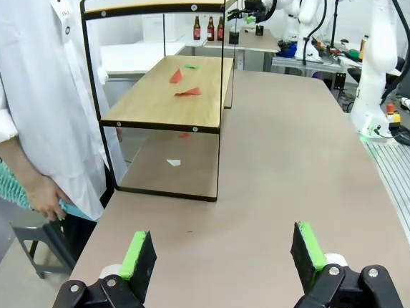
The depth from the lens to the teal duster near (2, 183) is 54.8 cm.
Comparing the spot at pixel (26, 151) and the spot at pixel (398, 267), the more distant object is the spot at pixel (26, 151).
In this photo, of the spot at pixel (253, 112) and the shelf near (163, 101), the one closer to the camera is the shelf near (163, 101).
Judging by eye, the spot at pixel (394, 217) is 43.4 cm from the camera.
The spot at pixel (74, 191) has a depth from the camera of 63.1 cm.
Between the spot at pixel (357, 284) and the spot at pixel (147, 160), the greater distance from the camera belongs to the spot at pixel (147, 160).
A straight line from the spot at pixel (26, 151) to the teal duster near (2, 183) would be 14.3 cm long.
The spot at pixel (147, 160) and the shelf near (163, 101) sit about 17.4 cm from each other.
